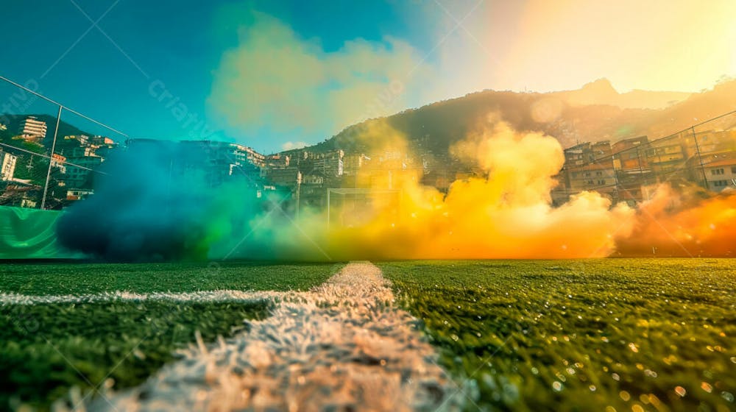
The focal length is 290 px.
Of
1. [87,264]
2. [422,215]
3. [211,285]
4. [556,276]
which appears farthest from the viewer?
[422,215]

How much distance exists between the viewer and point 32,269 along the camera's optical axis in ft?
19.0

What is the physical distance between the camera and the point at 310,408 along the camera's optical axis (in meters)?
0.58

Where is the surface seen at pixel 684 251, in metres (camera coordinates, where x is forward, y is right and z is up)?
(10.95, 11.99, -1.74)

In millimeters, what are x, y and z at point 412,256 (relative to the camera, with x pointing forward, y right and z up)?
(12477, 1925, -2179)

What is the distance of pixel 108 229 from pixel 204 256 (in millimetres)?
3449

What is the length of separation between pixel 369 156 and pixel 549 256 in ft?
80.4

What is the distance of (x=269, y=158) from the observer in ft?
98.3

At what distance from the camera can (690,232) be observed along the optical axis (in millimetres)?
11766

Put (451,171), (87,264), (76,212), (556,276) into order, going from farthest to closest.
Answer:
(451,171) > (76,212) > (87,264) > (556,276)

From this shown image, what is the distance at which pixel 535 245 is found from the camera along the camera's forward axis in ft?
41.1

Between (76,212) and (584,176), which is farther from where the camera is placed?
(584,176)

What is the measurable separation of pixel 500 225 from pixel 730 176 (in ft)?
78.1

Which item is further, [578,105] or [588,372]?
[578,105]

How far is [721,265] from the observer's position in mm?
5285

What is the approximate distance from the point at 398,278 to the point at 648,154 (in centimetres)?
2478

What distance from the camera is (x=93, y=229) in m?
10.3

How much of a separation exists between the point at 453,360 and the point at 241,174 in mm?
19665

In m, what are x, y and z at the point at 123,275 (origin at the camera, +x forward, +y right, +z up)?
(4.23, -3.59, -1.02)

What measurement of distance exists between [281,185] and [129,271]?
15.4 metres

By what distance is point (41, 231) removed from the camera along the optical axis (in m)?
9.48

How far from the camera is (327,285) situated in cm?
279

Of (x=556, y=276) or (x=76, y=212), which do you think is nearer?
(x=556, y=276)
